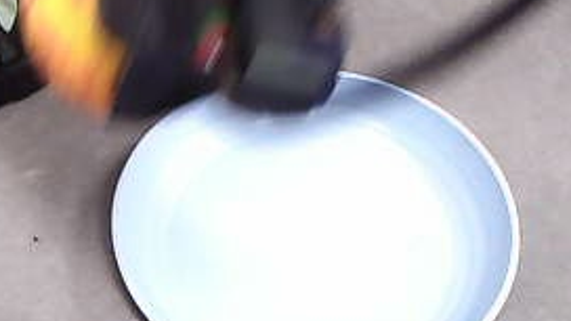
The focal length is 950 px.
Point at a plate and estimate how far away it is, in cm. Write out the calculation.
Location: (328, 250)
Opposite edges: (119, 272), (513, 207)
Size in the image = √((513 - 119)² + (272 - 207)²) = 399 px
Physical size ≈ 19.8 cm
Distance from the camera = focal length × physical size / size in the image = 950 × 19.8 / 399 = 47.1 cm
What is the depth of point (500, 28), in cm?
56.6
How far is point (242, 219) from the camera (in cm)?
49.7
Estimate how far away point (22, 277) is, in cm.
49.1
